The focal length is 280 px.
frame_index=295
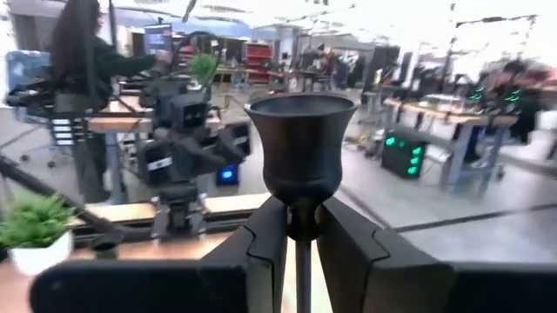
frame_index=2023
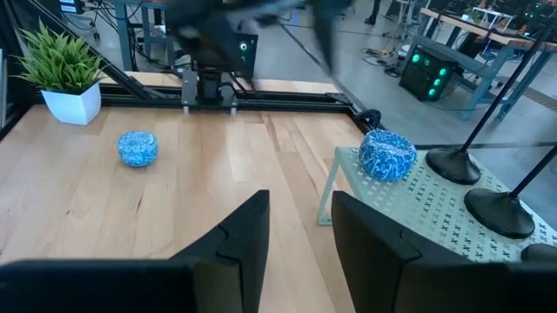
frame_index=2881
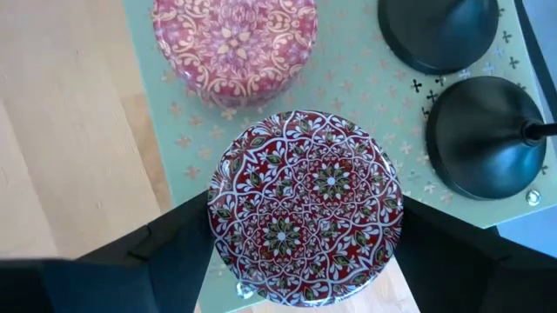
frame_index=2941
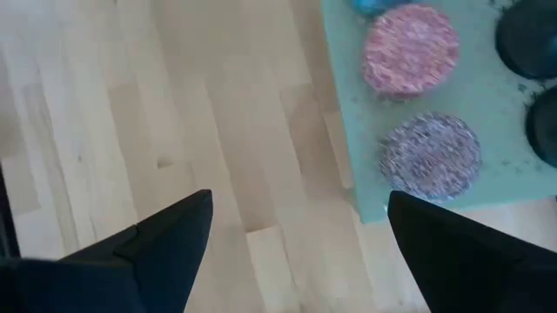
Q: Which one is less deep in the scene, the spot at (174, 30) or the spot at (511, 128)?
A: the spot at (511, 128)
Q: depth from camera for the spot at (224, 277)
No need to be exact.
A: 0.4 metres
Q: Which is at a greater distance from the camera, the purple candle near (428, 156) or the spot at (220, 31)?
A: the spot at (220, 31)
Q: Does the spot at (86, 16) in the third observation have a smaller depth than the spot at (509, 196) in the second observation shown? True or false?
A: true
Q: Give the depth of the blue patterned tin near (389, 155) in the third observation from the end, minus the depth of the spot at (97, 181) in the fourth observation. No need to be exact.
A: -0.1 metres
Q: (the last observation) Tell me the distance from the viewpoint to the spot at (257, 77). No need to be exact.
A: 0.4 metres
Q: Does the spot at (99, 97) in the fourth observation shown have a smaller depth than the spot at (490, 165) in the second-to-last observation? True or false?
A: false
